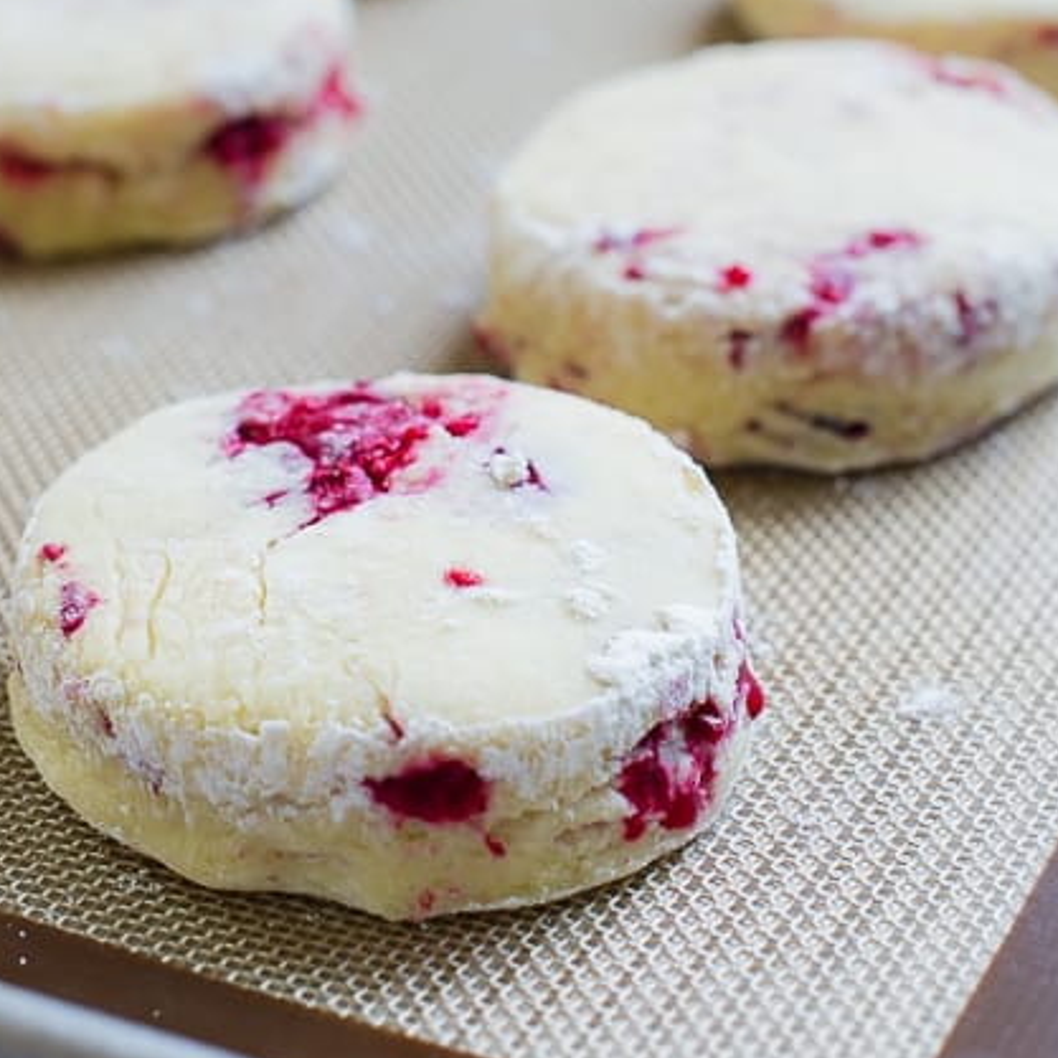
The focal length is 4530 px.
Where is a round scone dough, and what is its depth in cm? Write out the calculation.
Position in the image: (386, 645)
Edge pixels: (16, 625), (747, 660)
Span in pixels = sqrt((747 - 16)^2 + (660 - 625)^2) = 732 px
Actual span: about 6.8 cm
Distance = focal length * actual span / span in pixels = 4530 * 6.8 / 732 = 42.1 cm
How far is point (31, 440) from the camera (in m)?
0.49
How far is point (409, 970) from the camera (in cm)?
40.9
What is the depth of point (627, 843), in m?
0.42
